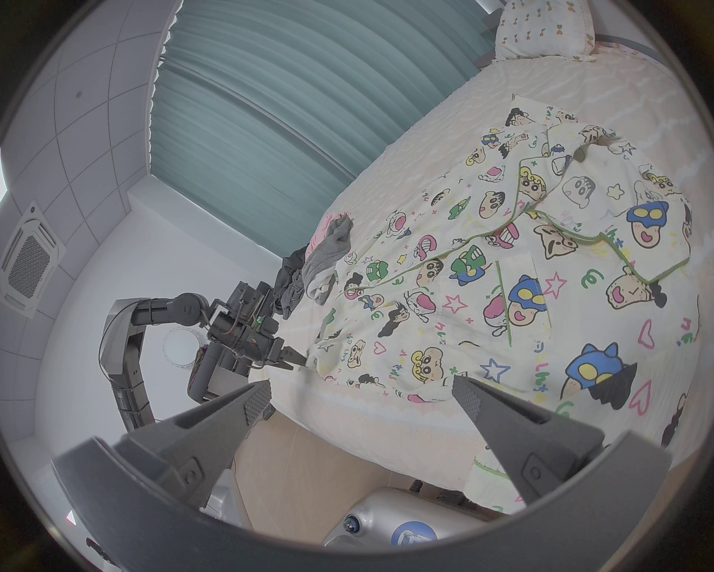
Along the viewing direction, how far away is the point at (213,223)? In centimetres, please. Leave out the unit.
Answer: 222.9
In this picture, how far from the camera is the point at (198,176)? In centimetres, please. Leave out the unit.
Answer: 171.9
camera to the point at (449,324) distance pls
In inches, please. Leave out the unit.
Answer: 7.5
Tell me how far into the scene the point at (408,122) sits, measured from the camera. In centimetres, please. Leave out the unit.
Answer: 113.3
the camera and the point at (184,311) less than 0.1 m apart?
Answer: Nope
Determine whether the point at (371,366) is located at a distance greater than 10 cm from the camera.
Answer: Yep
